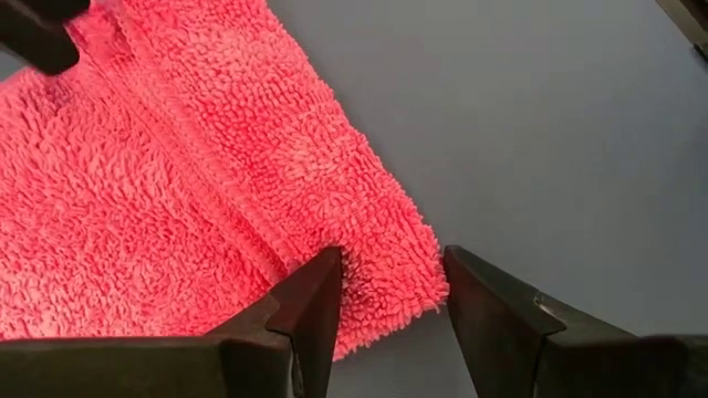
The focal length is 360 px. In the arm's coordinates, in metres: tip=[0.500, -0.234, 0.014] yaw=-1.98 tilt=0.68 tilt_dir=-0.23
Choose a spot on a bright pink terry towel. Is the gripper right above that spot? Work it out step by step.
Bright pink terry towel: pixel (193, 170)
Spot straight below the gripper: (390, 264)
Offset right in the image ≈ -0.066 m
Offset up in the image ≈ 0.032 m
Image right, in the arm's axes = (cos(yaw), sin(yaw)) = (cos(-1.98), sin(-1.98)) = (-0.398, -0.917)
Image up, in the arm's axes = (-sin(yaw), cos(yaw)) = (0.917, -0.398)
Move = offset right × image right + offset up × image up = -0.066 × (-0.398, -0.917) + 0.032 × (0.917, -0.398) = (0.056, 0.048) m
Goal = tip + move = (0.500, -0.234) + (0.056, 0.048) = (0.556, -0.186) m
Length of the move = √(0.056² + 0.048²) = 0.074 m
Lined up (within 0.02 m)? 0.074 ≥ 0.02, so no
